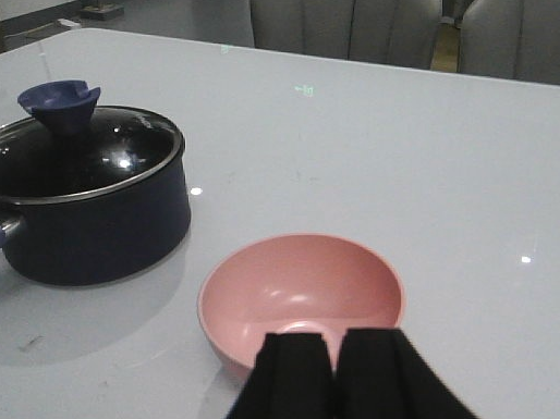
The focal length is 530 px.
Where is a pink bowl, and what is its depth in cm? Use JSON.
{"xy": [311, 283], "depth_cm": 40.9}
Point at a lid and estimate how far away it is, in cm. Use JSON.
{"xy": [27, 165], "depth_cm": 42.4}
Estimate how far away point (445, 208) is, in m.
0.541
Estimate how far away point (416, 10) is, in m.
1.189
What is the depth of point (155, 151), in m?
0.454
